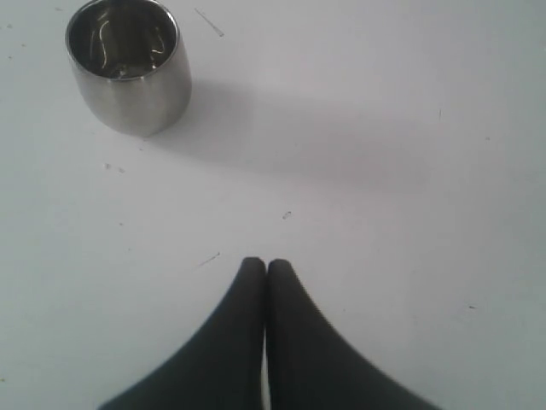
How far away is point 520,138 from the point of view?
353 millimetres

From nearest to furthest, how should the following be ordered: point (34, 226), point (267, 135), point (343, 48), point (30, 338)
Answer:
point (30, 338) < point (34, 226) < point (267, 135) < point (343, 48)

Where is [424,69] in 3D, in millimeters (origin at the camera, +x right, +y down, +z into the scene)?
(135, -105, 375)

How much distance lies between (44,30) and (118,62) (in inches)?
4.04

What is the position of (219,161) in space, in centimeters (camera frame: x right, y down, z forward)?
(-4.0, -2.1, 32.1)

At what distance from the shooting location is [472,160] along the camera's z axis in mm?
341

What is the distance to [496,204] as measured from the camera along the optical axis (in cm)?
32.6

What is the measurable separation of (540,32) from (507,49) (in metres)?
0.046

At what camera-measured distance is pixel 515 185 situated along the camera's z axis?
33.4 centimetres

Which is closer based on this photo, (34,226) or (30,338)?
(30,338)

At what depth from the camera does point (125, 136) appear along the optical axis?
32.3cm

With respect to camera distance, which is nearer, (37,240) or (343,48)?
(37,240)

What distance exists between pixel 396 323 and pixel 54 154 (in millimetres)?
271

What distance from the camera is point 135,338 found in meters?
0.266

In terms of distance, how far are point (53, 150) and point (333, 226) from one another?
0.214 meters

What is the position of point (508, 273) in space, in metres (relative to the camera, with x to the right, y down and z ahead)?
(0.170, 0.061, 0.304)

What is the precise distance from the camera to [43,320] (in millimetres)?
266

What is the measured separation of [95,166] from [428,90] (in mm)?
279

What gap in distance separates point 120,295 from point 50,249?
0.058 meters

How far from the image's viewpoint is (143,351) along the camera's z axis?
263 mm

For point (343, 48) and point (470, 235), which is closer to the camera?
point (470, 235)

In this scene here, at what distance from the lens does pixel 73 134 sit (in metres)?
0.320

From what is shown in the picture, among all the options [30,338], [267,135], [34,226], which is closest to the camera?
[30,338]
